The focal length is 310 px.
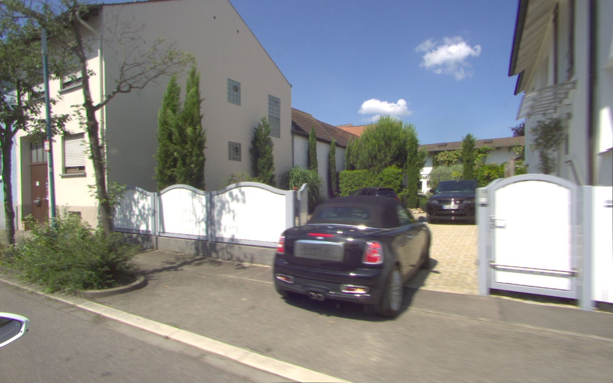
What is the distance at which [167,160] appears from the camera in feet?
31.7

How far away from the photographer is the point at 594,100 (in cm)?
527

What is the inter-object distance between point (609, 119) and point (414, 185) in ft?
44.8

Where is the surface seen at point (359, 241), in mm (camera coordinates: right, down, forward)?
(624, 496, 3682)

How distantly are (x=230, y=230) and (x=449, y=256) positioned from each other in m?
4.87

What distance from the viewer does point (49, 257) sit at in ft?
17.3

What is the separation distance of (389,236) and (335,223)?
761 millimetres

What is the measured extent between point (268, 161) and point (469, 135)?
11127 millimetres

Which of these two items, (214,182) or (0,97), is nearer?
(0,97)

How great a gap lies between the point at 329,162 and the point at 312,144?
2.78 m

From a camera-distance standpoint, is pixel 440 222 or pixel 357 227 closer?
pixel 357 227

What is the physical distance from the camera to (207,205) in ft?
23.6

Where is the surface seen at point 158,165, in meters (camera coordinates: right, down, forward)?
(-5.09, -1.06, 10.72)

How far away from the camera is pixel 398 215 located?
454 cm

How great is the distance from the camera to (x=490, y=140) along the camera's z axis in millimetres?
27755

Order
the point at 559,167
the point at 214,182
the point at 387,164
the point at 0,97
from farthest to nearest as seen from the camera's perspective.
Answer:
the point at 387,164 → the point at 214,182 → the point at 559,167 → the point at 0,97

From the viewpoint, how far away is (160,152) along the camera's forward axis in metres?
9.74

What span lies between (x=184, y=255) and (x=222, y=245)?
1.12 metres

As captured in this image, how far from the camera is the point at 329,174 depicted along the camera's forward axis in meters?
20.6

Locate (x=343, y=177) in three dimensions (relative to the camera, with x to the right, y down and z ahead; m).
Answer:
(2.41, -1.28, 20.76)

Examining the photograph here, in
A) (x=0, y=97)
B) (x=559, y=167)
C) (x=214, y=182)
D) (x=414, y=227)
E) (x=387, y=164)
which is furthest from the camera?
(x=387, y=164)

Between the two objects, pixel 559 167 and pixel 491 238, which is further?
pixel 559 167

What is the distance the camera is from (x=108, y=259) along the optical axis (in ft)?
16.7
